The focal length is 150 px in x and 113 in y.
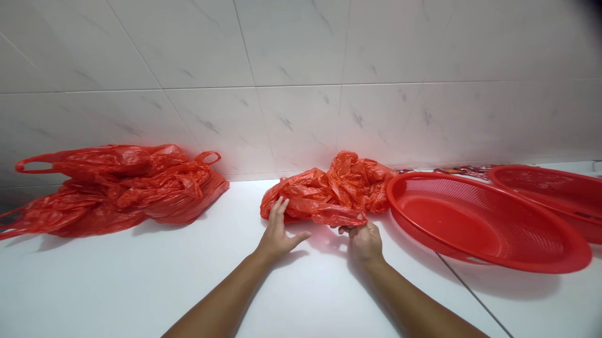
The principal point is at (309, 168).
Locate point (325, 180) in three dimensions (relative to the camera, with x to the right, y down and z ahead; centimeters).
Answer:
(4.7, 4.8, 44.5)

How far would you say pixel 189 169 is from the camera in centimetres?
47.3

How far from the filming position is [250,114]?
0.474m

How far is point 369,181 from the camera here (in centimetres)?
48.7

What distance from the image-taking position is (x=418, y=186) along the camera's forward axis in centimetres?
54.3

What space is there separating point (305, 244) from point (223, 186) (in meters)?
0.426

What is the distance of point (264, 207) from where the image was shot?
0.419 m

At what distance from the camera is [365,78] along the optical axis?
0.427 m

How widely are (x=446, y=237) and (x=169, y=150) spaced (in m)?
0.906

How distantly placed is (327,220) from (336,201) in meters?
0.112

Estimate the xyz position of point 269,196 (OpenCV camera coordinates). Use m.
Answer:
(-0.121, 0.108, 0.438)

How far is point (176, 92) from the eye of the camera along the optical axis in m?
0.423

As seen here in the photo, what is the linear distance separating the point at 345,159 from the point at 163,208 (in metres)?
0.552

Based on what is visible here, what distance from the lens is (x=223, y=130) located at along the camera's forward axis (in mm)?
506

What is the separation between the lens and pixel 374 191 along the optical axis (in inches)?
18.28

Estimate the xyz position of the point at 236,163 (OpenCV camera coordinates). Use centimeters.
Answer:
(-31.1, -2.7, 62.2)

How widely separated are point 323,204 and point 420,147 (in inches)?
23.84

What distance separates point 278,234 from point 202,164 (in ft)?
1.426
